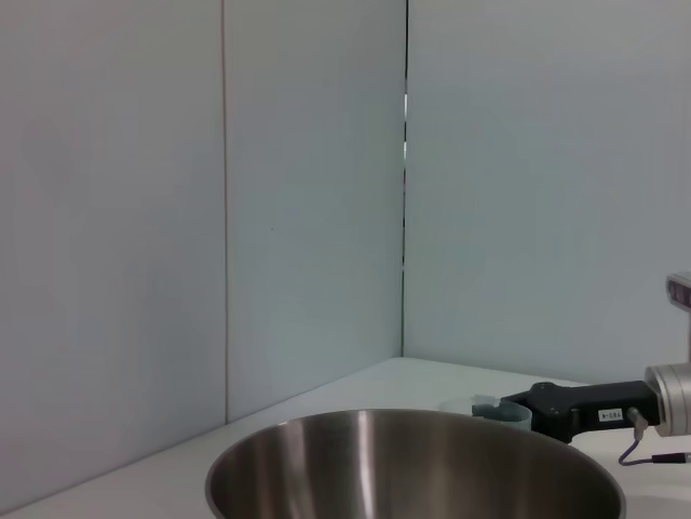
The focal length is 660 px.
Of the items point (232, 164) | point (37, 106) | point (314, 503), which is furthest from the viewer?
point (232, 164)

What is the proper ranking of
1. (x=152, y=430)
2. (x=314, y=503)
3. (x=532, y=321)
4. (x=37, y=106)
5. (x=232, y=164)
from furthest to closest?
(x=532, y=321) → (x=232, y=164) → (x=152, y=430) → (x=37, y=106) → (x=314, y=503)

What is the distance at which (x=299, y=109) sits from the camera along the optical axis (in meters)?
0.783

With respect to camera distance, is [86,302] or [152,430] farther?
[152,430]

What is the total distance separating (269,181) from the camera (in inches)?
29.22

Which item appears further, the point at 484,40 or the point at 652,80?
the point at 484,40

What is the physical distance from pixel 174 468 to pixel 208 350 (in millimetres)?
127

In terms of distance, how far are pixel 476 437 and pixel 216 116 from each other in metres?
0.407

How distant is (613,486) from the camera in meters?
0.353

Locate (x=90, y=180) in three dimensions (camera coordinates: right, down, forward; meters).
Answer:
(-0.205, -0.068, 0.548)

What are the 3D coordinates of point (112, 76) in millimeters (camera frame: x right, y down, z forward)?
(-191, -158, 562)

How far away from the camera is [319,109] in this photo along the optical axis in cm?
81.7

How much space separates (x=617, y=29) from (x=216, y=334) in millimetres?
619

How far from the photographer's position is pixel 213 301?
0.675 metres

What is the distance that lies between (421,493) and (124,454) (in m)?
0.284

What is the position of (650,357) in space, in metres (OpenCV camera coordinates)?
(0.393, 0.120, 0.836)

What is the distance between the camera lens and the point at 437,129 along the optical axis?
38.65 inches

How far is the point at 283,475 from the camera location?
42.4 centimetres

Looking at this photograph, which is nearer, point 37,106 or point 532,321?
point 37,106

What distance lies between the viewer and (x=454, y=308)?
0.985 meters

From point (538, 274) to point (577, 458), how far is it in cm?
54.1

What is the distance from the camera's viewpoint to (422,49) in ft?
3.241

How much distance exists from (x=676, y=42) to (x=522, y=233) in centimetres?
29.5
